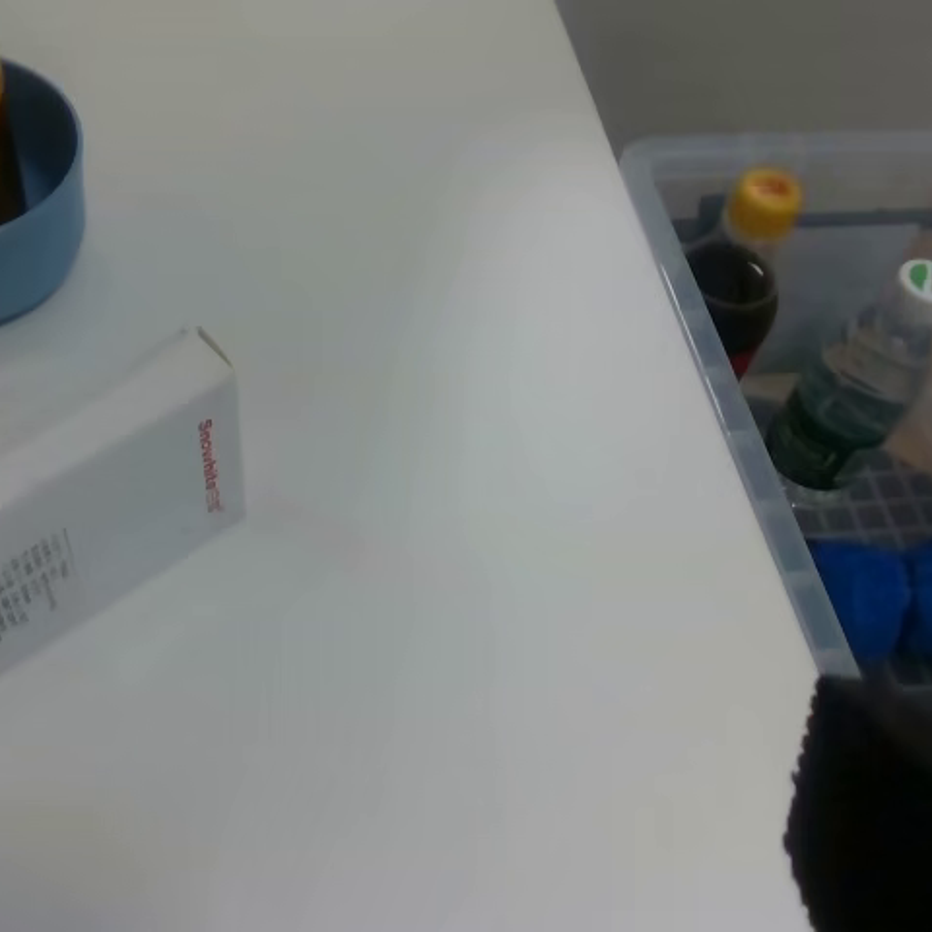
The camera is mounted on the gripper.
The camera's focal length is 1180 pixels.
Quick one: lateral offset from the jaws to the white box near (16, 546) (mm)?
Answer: 97 left
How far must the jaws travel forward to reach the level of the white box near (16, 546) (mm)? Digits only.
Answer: 230
